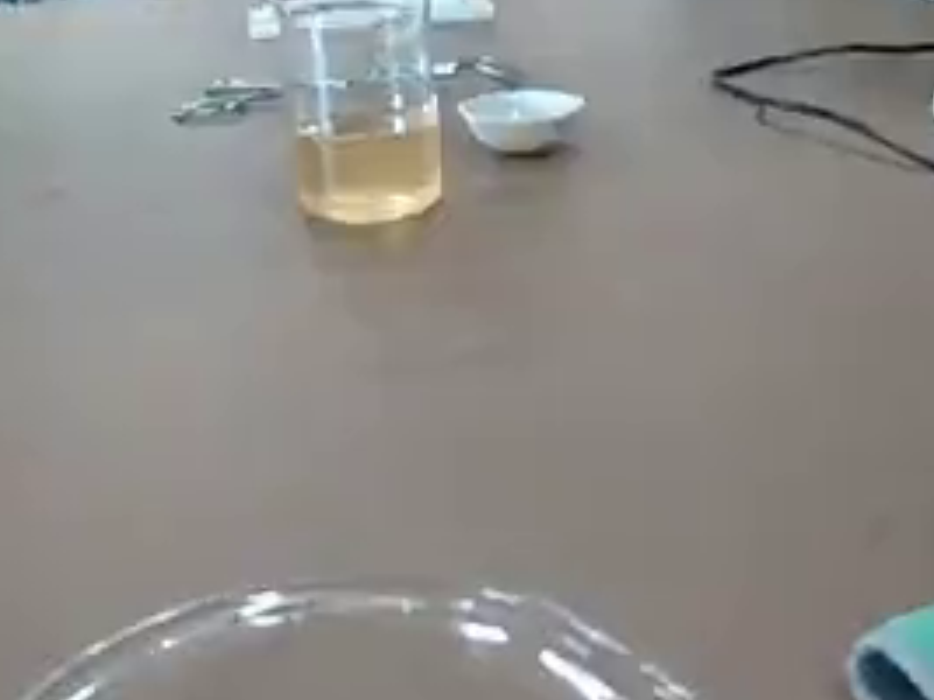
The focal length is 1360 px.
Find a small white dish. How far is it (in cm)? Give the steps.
Pixel: (515, 120)
Edges: (467, 120), (571, 120)
Apparent size = 571 − 467 = 104 px
True size ≈ 5.6 cm
Depth = focal length × true size ÷ apparent size = 1360 × 5.6 ÷ 104 = 73.2 cm
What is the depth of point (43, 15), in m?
1.48
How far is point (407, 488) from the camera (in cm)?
38.5
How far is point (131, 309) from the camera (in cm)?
54.5
